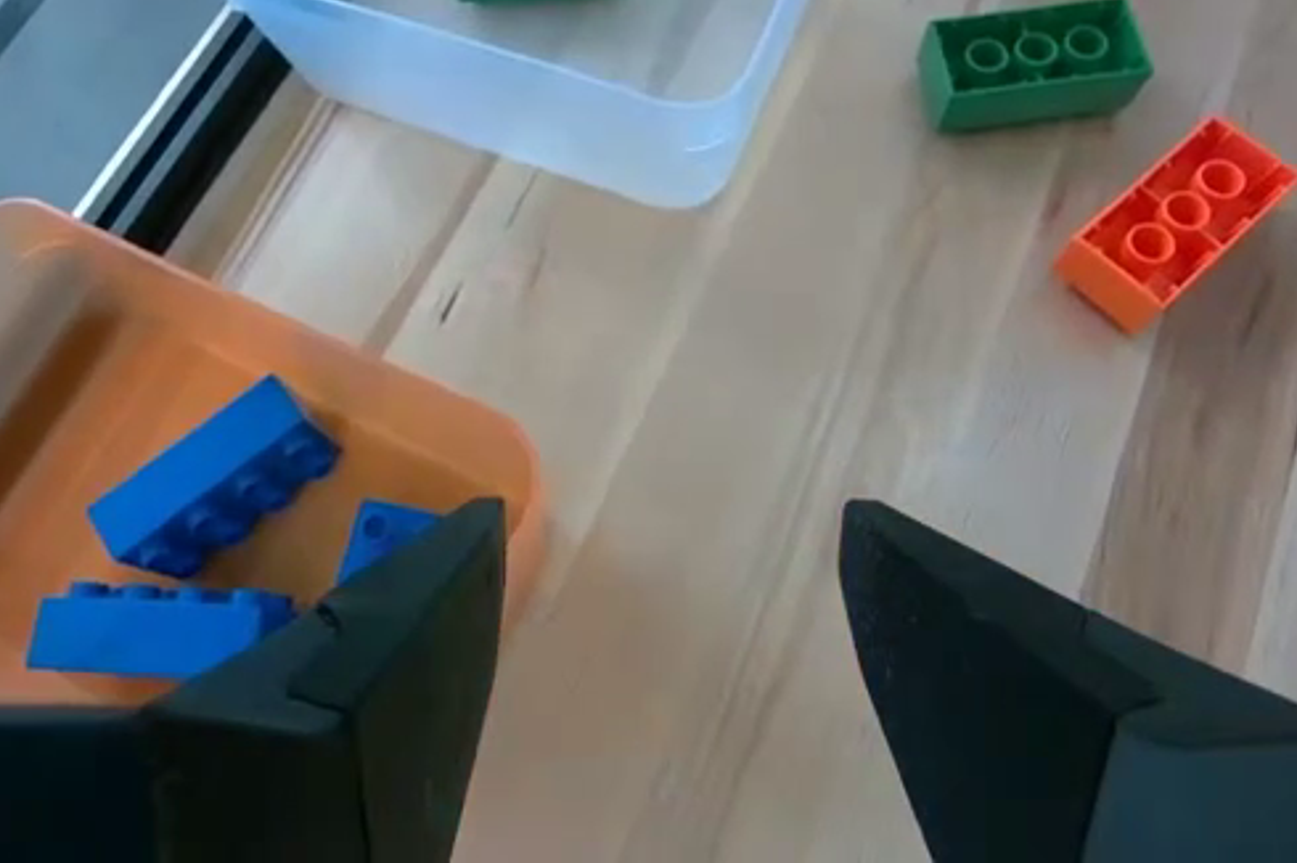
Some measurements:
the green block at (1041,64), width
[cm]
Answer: Roughly 3.7 cm.
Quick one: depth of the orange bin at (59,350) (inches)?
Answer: Roughly 11.0 in.
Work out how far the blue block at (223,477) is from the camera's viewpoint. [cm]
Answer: Roughly 23.8 cm.
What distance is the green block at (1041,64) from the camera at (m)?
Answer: Roughly 0.272 m.
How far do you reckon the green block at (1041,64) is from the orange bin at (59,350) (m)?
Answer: Roughly 0.332 m.
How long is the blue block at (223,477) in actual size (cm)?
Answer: Roughly 6.2 cm.
